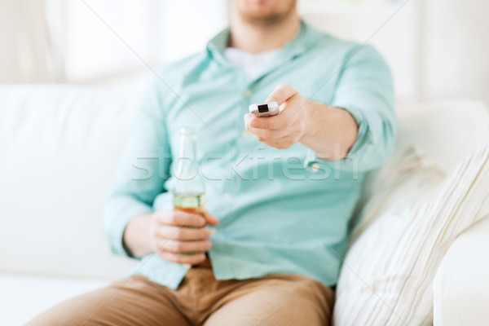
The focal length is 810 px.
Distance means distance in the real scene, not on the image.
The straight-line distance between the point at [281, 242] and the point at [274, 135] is 0.3 m.
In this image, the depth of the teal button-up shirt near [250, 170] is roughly 1.5 m.
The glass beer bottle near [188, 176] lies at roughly 1.4 m from the camera.
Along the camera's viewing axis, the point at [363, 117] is 1.3 m out.
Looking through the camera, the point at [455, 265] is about 1.1 m away.
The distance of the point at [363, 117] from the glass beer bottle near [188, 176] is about 0.3 m.
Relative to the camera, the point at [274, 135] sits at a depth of 1.2 m.
